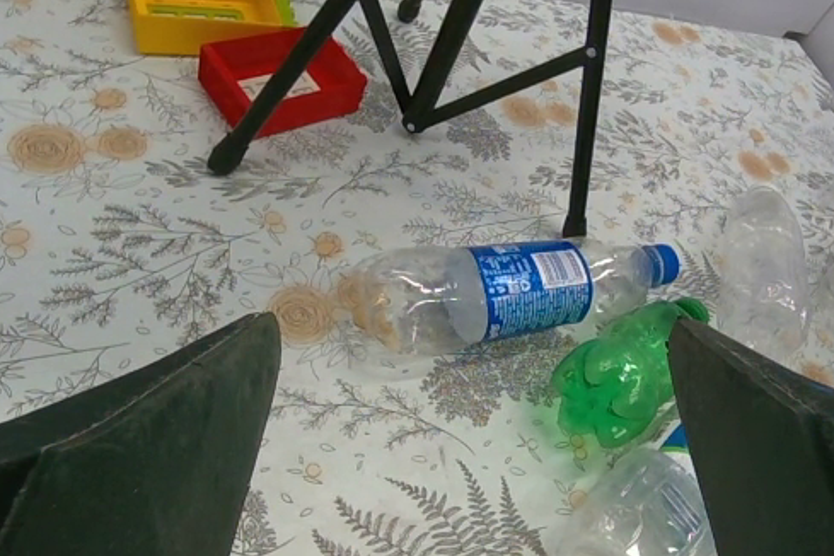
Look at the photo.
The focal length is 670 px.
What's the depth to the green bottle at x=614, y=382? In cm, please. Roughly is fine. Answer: About 37cm
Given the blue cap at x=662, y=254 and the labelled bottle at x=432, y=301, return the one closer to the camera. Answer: The labelled bottle
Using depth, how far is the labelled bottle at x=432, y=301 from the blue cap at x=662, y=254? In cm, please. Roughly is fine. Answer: About 18cm
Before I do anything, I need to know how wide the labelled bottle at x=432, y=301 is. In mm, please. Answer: About 55mm
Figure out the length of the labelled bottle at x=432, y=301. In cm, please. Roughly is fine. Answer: About 21cm
